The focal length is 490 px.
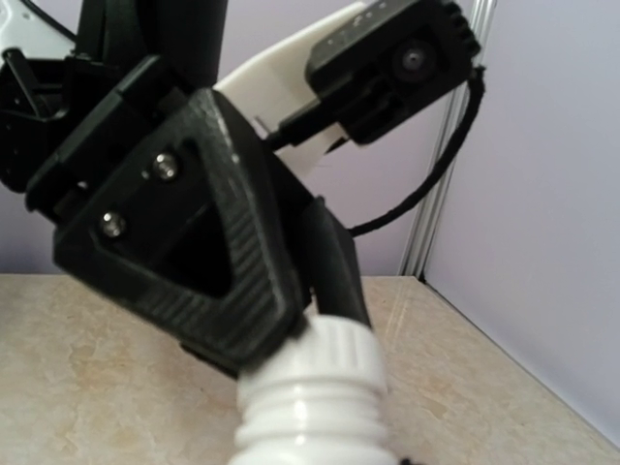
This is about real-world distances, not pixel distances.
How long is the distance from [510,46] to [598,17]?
0.169 m

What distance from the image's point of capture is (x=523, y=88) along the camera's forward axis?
28.53 inches

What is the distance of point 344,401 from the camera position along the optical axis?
8.1 cm

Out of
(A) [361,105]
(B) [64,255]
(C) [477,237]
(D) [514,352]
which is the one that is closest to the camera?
(B) [64,255]

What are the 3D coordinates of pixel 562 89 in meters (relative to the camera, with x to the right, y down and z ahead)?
(0.376, -0.209, 0.658)

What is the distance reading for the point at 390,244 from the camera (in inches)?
36.70

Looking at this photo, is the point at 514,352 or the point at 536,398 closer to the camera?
the point at 536,398

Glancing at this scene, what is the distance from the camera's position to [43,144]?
219 mm

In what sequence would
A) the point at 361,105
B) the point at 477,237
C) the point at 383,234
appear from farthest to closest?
the point at 383,234
the point at 477,237
the point at 361,105

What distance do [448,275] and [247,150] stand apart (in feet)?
2.676

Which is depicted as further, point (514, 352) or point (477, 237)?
point (477, 237)

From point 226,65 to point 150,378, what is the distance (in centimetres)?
43.5

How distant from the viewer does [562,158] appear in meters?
0.659

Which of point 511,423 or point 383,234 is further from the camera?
point 383,234

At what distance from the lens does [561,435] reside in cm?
53.0

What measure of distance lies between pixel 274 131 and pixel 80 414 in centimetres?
38.3

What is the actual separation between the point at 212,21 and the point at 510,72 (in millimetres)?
684

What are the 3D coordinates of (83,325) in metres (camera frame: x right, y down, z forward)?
(-0.264, 0.111, 0.556)

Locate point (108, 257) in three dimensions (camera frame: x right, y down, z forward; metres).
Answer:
(-0.049, 0.006, 0.118)

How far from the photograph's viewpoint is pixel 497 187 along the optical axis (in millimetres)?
776

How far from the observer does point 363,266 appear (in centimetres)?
92.7

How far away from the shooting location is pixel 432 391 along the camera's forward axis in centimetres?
57.6

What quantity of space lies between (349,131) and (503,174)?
2.237 ft
